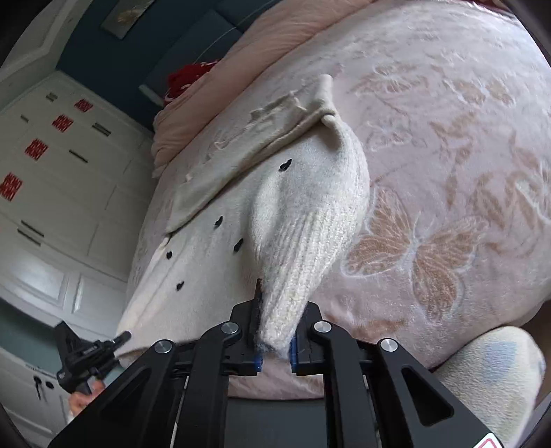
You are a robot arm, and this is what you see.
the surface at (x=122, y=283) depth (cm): 115.0
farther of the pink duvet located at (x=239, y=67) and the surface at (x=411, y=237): pink duvet located at (x=239, y=67)
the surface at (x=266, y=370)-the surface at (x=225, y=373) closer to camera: surface at (x=225, y=373)
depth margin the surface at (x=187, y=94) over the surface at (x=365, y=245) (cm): 87.3
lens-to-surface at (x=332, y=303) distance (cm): 17.4
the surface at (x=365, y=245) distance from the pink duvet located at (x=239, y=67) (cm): 99.9
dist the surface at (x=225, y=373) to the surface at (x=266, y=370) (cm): 17.2
